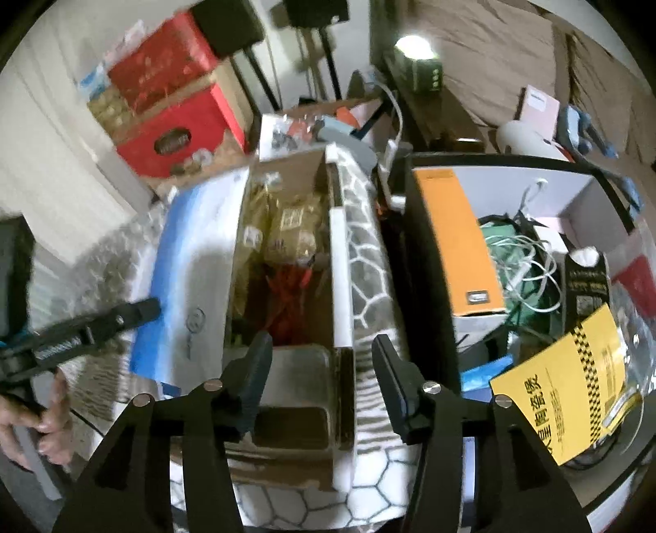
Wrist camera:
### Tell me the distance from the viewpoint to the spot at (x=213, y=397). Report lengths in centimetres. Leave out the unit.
6.8

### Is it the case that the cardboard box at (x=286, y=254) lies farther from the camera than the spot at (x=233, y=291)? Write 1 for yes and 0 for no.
1

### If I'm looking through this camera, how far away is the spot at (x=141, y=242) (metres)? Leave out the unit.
0.303

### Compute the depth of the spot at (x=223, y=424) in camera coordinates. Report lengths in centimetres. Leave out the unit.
6.1

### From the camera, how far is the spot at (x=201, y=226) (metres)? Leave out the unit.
0.184

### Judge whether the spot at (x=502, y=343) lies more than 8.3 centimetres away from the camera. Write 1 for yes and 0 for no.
1

